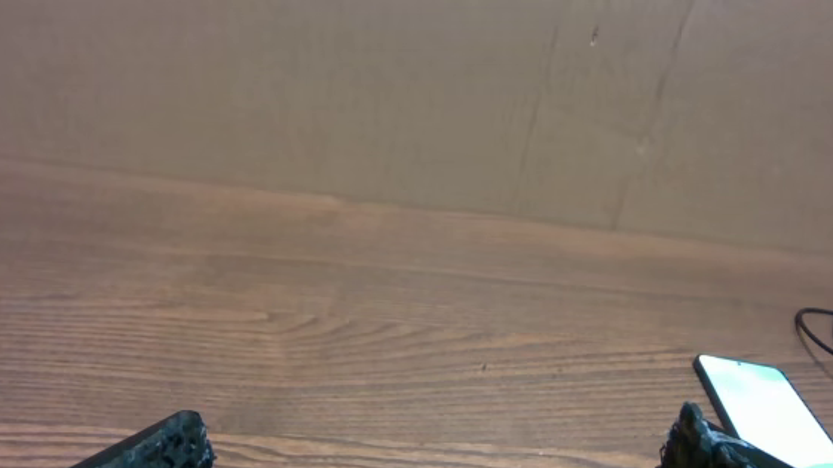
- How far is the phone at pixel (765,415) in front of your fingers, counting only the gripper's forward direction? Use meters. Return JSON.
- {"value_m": 0.206}
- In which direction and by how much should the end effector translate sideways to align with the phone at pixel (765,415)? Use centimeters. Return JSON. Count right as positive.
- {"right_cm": 24.2}
